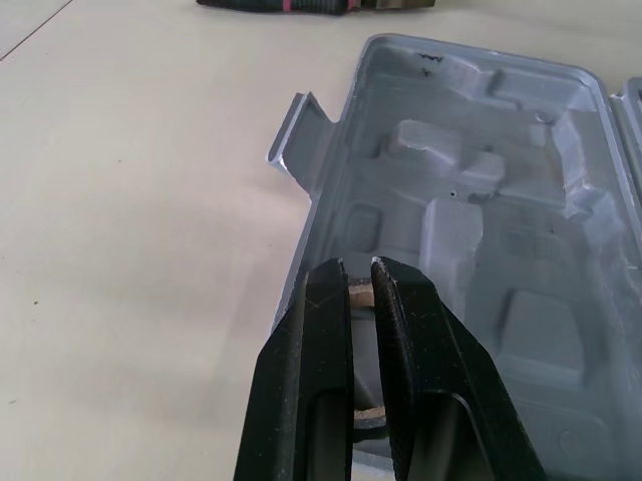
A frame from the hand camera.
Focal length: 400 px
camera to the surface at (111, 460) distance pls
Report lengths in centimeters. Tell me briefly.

The range from the camera to the surface at (111, 460) is 10.9 centimeters.

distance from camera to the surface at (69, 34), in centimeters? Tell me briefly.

The z-distance from the camera to the surface at (69, 34) is 23.2 centimeters.

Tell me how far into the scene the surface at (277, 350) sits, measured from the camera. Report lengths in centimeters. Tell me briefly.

The camera is separated from the surface at (277, 350) by 6.6 centimeters.

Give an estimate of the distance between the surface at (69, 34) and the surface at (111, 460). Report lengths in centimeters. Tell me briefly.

The surface at (69, 34) and the surface at (111, 460) sit about 23.9 centimeters from each other.

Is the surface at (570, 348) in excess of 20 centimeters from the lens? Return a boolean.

false

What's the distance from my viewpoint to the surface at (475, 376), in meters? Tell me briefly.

The range from the camera to the surface at (475, 376) is 0.060 meters.

